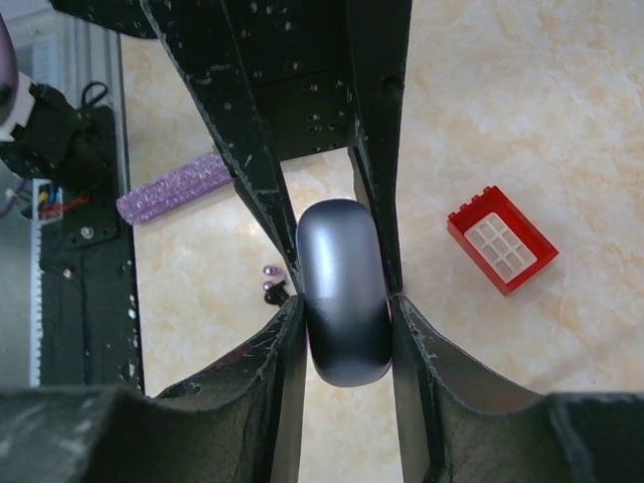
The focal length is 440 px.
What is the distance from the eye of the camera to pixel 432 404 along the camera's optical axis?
0.229ft

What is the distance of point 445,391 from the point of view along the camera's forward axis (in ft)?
0.225

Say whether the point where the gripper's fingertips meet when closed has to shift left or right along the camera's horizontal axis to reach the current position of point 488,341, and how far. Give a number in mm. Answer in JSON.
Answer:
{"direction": "right", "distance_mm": 161}

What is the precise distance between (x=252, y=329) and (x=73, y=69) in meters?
0.473

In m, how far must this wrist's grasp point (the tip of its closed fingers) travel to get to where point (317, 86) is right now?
0.088

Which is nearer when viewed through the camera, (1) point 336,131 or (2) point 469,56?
(1) point 336,131

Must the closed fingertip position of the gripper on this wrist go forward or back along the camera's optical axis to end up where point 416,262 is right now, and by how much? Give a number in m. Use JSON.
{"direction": "forward", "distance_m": 0.325}

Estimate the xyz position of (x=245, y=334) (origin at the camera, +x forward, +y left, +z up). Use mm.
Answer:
(490, 83, -103)

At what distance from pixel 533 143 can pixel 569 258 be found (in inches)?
5.54

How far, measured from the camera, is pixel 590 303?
42.1 centimetres

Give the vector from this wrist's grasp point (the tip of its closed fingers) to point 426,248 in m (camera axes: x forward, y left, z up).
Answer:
(0.327, -0.105, 0.014)

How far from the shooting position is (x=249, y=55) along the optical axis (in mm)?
152

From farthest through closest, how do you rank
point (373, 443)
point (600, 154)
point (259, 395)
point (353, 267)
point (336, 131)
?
point (600, 154) > point (373, 443) > point (336, 131) > point (353, 267) > point (259, 395)

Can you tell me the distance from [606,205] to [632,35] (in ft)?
0.768

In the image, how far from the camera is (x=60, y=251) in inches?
22.26

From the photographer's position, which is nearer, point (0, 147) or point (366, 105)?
point (366, 105)

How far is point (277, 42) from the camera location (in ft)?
0.498

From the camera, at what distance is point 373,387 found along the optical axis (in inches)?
17.49

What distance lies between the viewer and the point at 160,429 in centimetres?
4.1

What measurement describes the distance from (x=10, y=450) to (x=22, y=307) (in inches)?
24.56

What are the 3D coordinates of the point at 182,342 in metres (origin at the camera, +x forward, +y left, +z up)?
(0.503, 0.155, -0.113)

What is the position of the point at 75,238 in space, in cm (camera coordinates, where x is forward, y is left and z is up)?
(56.3, 30.0, 0.3)

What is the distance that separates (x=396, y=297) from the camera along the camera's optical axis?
13.5 centimetres

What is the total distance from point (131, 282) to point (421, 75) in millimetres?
436

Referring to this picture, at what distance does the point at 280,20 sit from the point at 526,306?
1.295ft

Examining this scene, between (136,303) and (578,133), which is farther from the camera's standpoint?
(136,303)

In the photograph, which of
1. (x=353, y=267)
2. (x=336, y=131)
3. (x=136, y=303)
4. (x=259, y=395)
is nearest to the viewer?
(x=259, y=395)
